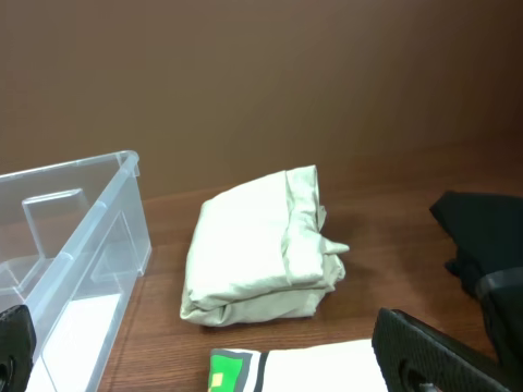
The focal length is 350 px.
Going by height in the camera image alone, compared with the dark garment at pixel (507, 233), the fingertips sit lower.
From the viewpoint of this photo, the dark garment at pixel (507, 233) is 29 cm away.
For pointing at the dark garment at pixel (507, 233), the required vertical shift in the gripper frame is down.
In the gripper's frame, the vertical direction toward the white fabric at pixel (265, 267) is down.
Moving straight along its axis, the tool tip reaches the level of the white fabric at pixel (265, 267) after 18 cm.
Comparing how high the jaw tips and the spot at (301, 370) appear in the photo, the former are higher.
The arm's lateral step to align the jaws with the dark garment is 25 cm to the right.
